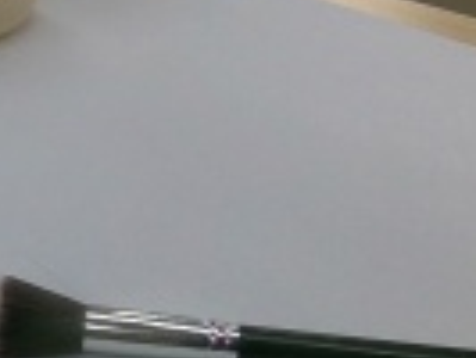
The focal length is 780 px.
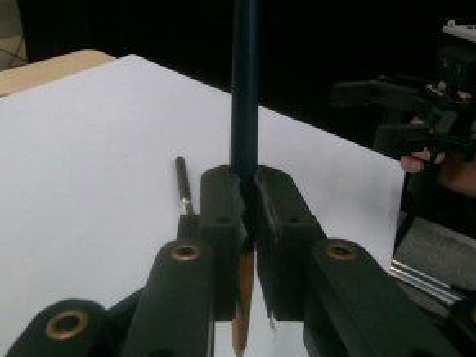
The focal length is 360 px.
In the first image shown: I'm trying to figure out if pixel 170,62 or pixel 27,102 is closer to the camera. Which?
Out of pixel 170,62 and pixel 27,102, closest to the camera is pixel 27,102.
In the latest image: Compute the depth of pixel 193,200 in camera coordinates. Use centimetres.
Pixel 193,200 has a depth from the camera of 36.6 cm.
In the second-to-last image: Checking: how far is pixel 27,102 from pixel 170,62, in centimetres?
The distance separating pixel 27,102 and pixel 170,62 is roughly 8.8 cm.
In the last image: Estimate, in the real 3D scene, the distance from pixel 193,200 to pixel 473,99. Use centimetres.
The distance separating pixel 193,200 and pixel 473,99 is roughly 26.9 cm.
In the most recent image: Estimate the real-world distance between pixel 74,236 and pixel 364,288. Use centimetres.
From pixel 74,236 to pixel 364,288 it is 28.1 cm.
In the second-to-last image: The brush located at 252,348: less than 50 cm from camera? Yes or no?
Yes
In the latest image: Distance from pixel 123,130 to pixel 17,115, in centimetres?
The segment joining pixel 17,115 and pixel 123,130 has a length of 12.8 cm.
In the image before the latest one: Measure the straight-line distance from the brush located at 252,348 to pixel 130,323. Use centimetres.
In the real scene, the brush located at 252,348 and pixel 130,323 are separated by 3.6 cm, point to point.
